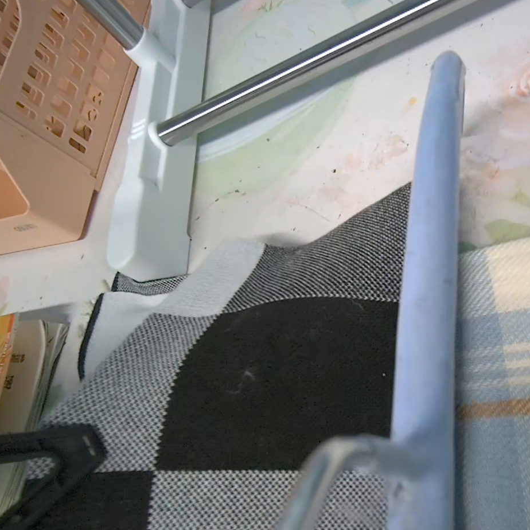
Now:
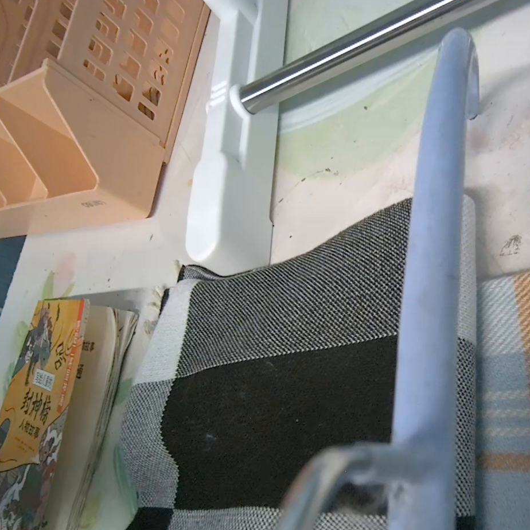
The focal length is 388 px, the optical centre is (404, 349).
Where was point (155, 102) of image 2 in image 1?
[86, 138]
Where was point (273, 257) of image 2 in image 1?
[191, 265]
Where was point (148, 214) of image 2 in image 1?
[79, 236]
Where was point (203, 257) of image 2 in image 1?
[122, 266]
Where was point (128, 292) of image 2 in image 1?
[59, 307]
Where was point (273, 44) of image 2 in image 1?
[191, 88]
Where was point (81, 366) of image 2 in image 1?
[10, 377]
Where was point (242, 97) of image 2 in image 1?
[162, 130]
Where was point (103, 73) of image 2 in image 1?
[35, 112]
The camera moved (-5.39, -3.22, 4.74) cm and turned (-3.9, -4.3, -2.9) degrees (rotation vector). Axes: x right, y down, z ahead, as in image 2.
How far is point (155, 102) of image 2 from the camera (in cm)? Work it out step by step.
Same point in image 1: (86, 138)
Lens distortion: small, but non-square pixels can throw off triangulation
Depth by eye ≈ 34.5 cm
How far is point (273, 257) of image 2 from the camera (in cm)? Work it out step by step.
Same point in image 1: (191, 265)
Lens distortion: small, but non-square pixels can throw off triangulation
Depth by eye ≈ 27.9 cm
